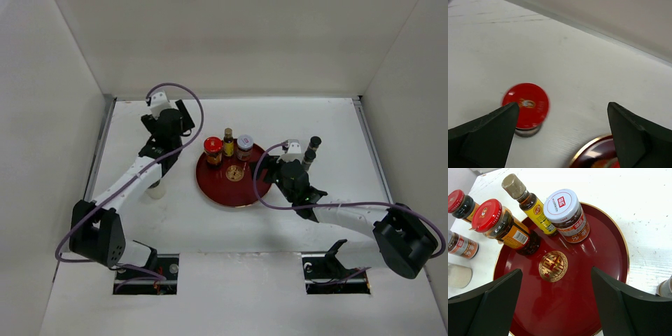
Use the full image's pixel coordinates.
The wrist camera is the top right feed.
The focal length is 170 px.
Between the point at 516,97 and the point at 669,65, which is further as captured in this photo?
the point at 669,65

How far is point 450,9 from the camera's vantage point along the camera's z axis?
17.27 inches

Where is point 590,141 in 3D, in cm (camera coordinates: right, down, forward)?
(6.5, 12.4, 36.3)

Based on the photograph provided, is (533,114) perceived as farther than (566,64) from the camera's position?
No

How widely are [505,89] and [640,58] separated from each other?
15.03 inches

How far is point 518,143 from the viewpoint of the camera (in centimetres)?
34.1

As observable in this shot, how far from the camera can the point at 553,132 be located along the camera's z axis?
1.186 feet

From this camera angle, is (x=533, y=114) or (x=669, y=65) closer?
(x=533, y=114)

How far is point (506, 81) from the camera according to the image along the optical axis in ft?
1.272

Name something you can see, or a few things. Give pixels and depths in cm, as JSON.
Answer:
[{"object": "lone red-capped jar", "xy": [525, 106], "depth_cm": 23.7}, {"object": "table", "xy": [575, 54], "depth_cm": 45.2}]

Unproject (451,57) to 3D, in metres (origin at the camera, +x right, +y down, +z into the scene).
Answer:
(-0.241, -0.059, 0.388)

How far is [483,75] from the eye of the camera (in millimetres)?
384

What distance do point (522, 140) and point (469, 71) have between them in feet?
0.632

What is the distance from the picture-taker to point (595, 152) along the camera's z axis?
1.165 feet

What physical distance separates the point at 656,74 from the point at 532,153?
40.0cm

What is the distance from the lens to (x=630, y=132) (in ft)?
0.307

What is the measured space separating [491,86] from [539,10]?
0.262 meters

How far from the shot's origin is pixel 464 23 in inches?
16.87
